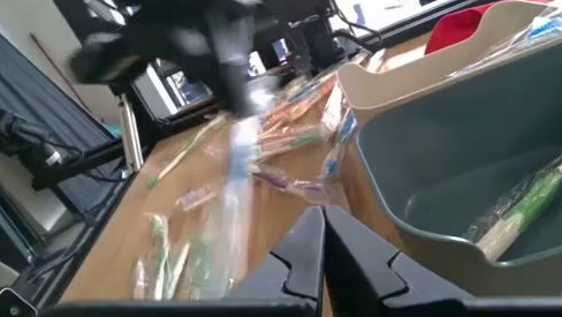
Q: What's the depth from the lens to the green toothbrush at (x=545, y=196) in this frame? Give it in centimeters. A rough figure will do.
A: I'd estimate 22 centimeters.
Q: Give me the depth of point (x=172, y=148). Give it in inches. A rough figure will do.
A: It's about 26 inches away.
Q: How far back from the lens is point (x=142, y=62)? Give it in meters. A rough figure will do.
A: Roughly 0.26 meters.
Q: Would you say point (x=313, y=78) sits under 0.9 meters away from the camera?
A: yes
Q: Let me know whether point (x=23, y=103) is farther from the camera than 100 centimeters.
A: yes
